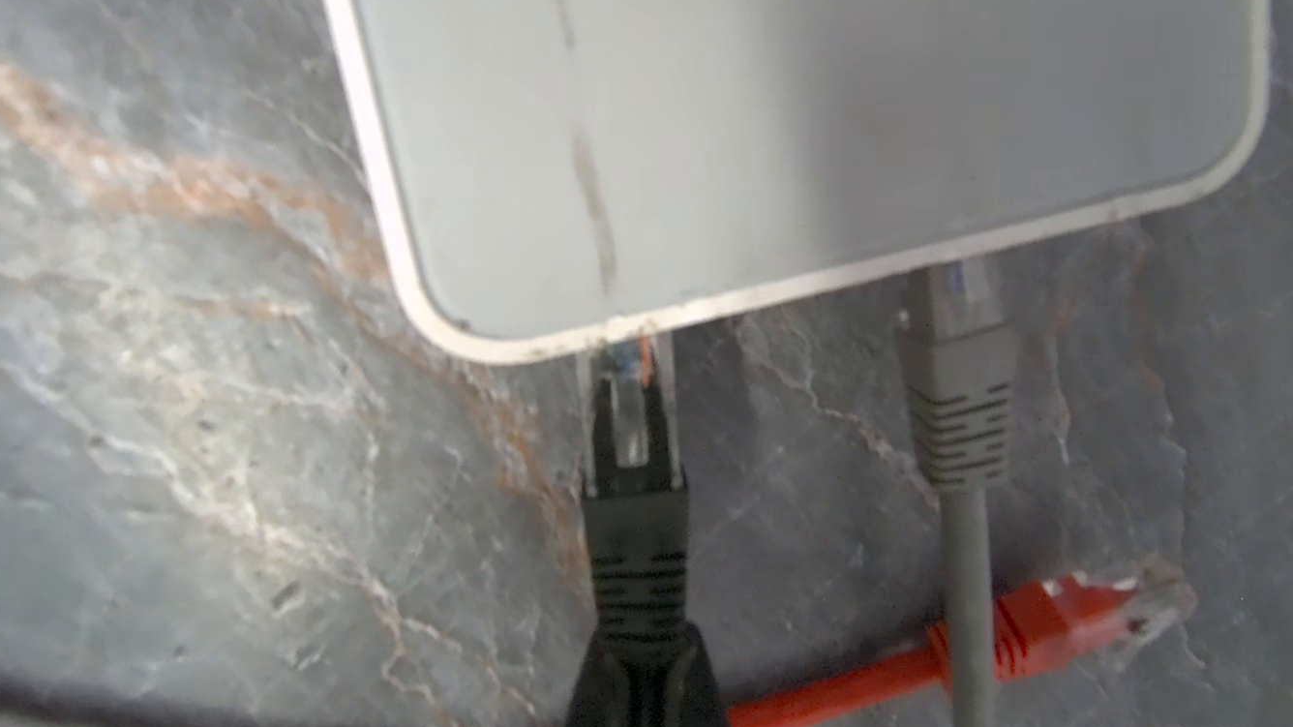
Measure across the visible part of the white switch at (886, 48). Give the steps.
Actual span: about 10.8 cm
Edges: (334, 48), (1268, 48)
Span in pixels = 1268 - 334 = 934 px
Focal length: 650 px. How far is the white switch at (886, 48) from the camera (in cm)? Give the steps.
Distance = focal length * actual span / span in pixels = 650 * 10.8 / 934 = 7.5 cm
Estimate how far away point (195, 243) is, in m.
0.08
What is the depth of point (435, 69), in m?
0.07
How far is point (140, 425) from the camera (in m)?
0.09
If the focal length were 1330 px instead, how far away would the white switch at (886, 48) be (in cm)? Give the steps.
Distance = focal length * actual span / span in pixels = 1330 * 10.8 / 934 = 15.4 cm
